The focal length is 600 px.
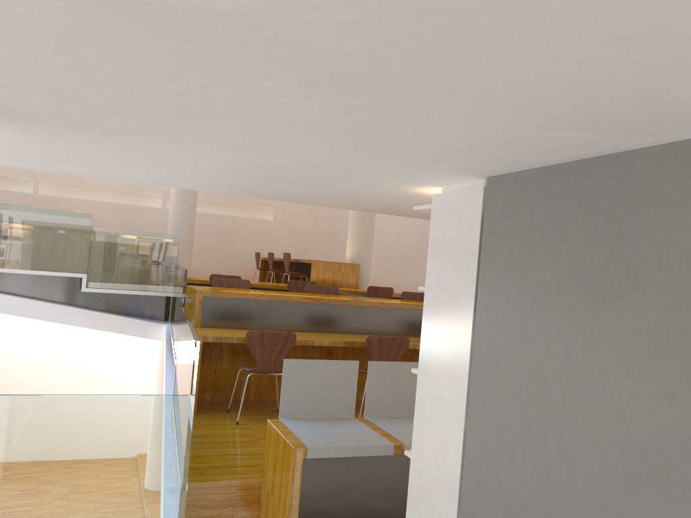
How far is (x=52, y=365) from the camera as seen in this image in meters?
10.8

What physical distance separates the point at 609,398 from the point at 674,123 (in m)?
0.67

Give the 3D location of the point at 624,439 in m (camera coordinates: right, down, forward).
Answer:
(0.66, 0.43, 1.41)

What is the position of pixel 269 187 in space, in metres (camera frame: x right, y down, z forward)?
(-0.35, -0.34, 2.79)

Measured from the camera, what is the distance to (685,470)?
1262mm

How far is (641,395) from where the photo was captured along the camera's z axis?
1378 mm

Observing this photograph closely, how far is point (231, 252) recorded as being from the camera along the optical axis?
1195 centimetres

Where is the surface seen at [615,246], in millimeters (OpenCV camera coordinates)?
(670, -31, 1488)

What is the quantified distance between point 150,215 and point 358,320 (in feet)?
23.2

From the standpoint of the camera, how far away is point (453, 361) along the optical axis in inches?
83.5

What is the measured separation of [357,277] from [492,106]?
7.84 metres

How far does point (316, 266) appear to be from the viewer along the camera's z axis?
877 centimetres

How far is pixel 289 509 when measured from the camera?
2821 millimetres

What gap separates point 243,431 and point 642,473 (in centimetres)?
326

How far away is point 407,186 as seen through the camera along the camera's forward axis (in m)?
2.40

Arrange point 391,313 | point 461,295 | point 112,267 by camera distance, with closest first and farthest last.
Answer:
point 461,295 < point 391,313 < point 112,267

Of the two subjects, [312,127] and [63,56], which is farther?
[312,127]

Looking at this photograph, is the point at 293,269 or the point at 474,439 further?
the point at 293,269

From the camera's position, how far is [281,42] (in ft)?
3.13

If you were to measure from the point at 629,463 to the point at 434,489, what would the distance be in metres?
0.92

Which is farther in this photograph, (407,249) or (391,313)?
(407,249)

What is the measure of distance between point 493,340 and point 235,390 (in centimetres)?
362

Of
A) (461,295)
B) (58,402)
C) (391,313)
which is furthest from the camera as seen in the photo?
(391,313)
